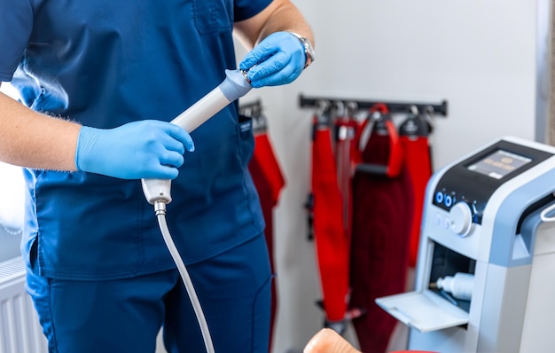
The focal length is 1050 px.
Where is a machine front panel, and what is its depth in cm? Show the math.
Location: (484, 176)
Opposite edges: (433, 203), (544, 151)
Size in the image = sqrt((544 - 433)^2 + (203 - 151)^2) = 123 px
Real size: about 23.2 cm
Depth = focal length * real size / size in the image = 1050 * 23.2 / 123 = 198.0 cm
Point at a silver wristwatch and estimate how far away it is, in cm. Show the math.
Location: (306, 49)
Opposite edges: (296, 33), (311, 63)
Size in the image = sqrt((311 - 296)^2 + (63 - 33)^2) = 34 px
Real size: about 5.9 cm
Depth = focal length * real size / size in the image = 1050 * 5.9 / 34 = 182.2 cm
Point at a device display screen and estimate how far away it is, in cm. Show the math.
Location: (499, 164)
Opposite edges: (468, 168), (530, 159)
Size in the image = sqrt((530 - 468)^2 + (168 - 159)^2) = 63 px
Real size: about 11.8 cm
Depth = focal length * real size / size in the image = 1050 * 11.8 / 63 = 196.7 cm
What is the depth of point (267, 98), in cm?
287.4
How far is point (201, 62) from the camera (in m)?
1.800
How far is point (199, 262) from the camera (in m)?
1.821
